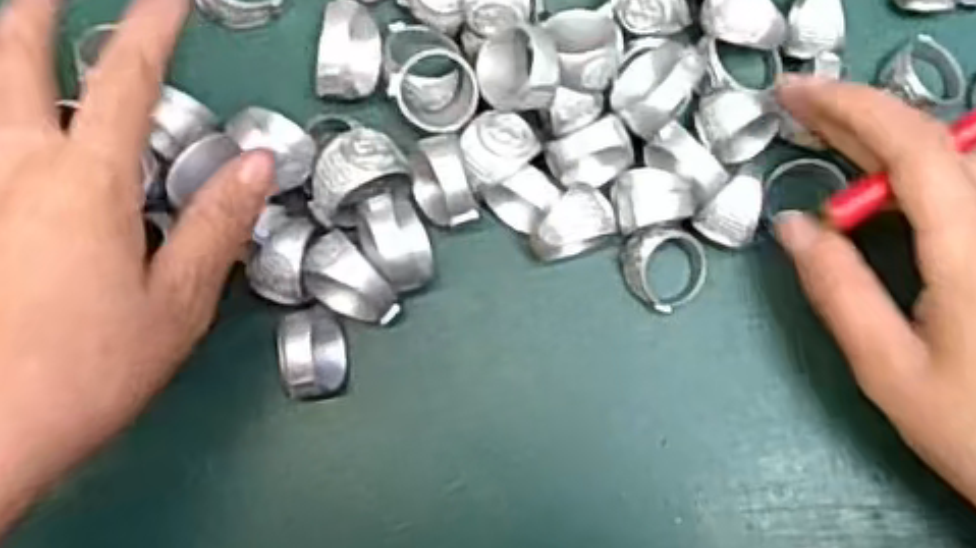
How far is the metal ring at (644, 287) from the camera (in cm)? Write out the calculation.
Edge pixels: (619, 267), (708, 267)
Real size ≈ 2.6 cm
Size in the image = 708 − 619 = 89 px
Focal length ≈ 1150 px
Distance = focal length × real size / size in the image = 1150 × 2.6 / 89 = 33.6 cm
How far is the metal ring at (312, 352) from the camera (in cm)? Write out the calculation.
Edge pixels: (315, 305), (315, 400)
Real size ≈ 2.7 cm
Size in the image = 400 − 305 = 95 px
Distance = focal length × real size / size in the image = 1150 × 2.7 / 95 = 32.7 cm
